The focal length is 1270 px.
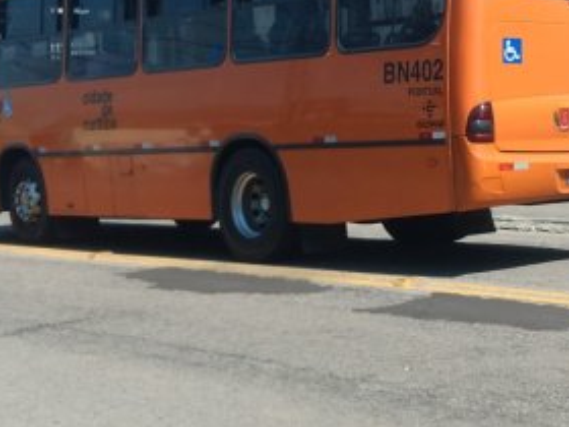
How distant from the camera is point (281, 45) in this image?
11572 millimetres

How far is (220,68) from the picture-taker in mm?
12228

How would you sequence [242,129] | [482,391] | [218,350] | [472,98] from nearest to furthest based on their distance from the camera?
[482,391], [218,350], [472,98], [242,129]

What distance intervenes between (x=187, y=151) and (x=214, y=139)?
0.46m

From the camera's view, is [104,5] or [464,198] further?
[104,5]

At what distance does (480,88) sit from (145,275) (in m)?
3.72

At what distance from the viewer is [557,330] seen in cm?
813

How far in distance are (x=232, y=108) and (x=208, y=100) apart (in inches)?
15.6

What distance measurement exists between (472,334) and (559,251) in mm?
4421

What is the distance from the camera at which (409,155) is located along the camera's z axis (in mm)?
10424

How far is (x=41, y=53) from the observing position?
14.9m

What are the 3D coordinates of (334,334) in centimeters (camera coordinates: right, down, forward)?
(33, 79, 851)

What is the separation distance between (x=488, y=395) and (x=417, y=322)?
6.70ft

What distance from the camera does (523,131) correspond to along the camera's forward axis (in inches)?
404

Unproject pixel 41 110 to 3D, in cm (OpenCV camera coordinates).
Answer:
(-281, -119, 1483)

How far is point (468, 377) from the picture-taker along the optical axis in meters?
7.11

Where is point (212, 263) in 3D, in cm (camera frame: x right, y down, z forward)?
(-69, 47, 1238)

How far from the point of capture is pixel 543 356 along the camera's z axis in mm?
7434

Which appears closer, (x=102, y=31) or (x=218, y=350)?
(x=218, y=350)

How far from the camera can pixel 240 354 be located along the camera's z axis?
8.10 meters

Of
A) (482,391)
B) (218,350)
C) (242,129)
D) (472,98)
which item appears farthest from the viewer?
(242,129)

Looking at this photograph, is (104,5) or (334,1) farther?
(104,5)

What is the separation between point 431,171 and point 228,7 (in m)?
3.06
